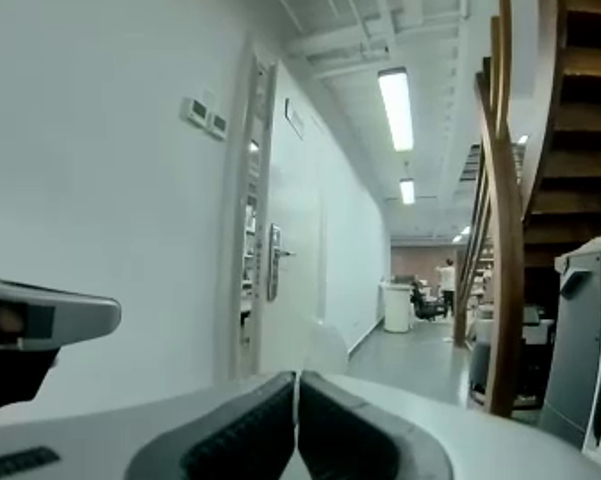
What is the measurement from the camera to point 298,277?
1510 mm

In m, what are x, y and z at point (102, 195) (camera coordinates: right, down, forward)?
(-0.519, -0.118, 0.610)

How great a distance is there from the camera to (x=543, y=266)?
4.826ft

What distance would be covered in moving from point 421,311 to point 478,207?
2.829 m

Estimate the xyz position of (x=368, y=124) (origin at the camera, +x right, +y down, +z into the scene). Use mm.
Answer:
(741, -1271, 2777)

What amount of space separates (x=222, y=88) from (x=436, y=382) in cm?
255.2

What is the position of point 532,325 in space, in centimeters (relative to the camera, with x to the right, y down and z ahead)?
(154.4, 56.6, 142.3)

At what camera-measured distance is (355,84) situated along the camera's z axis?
2.187m

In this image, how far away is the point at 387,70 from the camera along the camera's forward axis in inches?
62.77

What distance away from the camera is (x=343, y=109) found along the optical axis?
2574 mm

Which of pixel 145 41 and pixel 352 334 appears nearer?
pixel 145 41

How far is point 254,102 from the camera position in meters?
1.182

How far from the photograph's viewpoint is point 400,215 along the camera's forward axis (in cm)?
417.2

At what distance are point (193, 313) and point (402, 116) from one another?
211.3cm

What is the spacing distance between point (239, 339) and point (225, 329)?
0.084 metres

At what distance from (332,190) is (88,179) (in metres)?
1.857

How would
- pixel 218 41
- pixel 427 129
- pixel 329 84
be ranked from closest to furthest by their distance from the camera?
pixel 218 41
pixel 329 84
pixel 427 129

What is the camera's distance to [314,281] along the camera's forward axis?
1.813m

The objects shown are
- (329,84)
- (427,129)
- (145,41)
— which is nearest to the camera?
(145,41)

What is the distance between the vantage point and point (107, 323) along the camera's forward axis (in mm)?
152

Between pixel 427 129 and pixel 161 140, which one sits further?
pixel 427 129

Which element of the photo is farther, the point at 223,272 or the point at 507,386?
the point at 507,386

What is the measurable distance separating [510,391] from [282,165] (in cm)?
184.8
